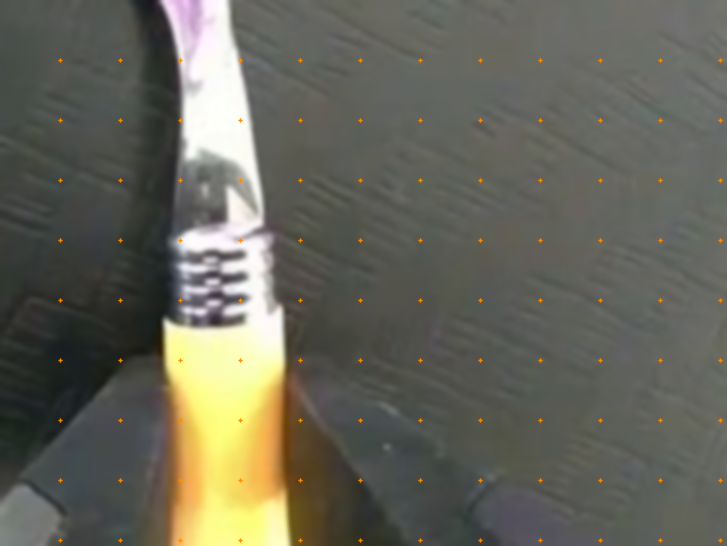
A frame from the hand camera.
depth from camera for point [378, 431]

0.089m

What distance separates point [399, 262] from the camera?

0.113m

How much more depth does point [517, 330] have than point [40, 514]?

0.056m

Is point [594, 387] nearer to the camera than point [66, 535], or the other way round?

Point [66, 535]

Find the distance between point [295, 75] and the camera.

0.102m

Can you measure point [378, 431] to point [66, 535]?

0.033m

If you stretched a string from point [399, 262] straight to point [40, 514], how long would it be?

0.057m

